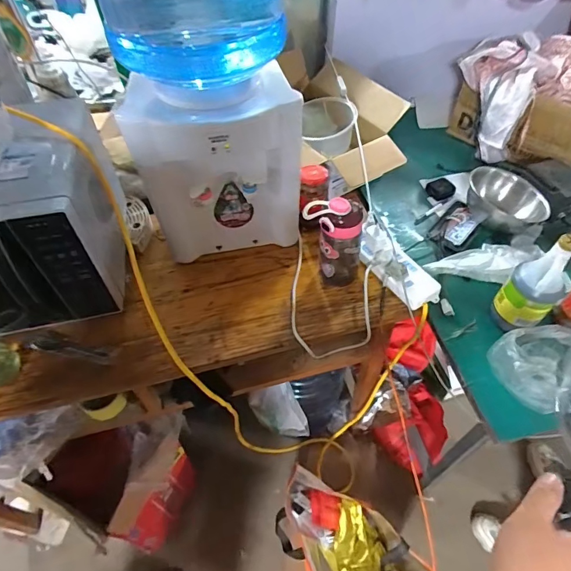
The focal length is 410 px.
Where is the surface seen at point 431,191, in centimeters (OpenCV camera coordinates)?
(34.7, -22.2, 93.5)

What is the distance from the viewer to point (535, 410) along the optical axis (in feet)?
2.120

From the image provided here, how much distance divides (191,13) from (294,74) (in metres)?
0.431

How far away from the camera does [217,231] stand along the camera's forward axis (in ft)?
2.845

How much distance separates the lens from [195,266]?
0.902 m

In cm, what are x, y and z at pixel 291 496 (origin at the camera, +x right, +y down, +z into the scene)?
(2.5, 62.3, 123.6)

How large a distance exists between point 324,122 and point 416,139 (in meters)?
0.314

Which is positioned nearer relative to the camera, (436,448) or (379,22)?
(379,22)

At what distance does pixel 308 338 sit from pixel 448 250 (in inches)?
14.84

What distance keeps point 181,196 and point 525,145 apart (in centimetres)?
85.2

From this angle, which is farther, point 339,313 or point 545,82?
point 545,82

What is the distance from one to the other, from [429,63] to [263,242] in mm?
778

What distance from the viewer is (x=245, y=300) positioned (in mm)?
826

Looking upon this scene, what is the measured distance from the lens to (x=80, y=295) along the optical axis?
29.18 inches

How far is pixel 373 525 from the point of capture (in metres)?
1.160

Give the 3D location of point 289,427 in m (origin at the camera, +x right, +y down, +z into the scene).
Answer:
(0.016, 0.383, 1.121)

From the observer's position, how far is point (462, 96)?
3.409ft

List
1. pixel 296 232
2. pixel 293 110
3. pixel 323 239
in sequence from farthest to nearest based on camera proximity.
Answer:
pixel 296 232
pixel 323 239
pixel 293 110

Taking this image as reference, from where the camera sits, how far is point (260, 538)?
1.221 m

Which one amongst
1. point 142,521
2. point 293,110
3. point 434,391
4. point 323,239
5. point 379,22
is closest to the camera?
point 293,110

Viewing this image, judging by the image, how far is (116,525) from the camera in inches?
36.41

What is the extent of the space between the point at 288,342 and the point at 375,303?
18.9 centimetres
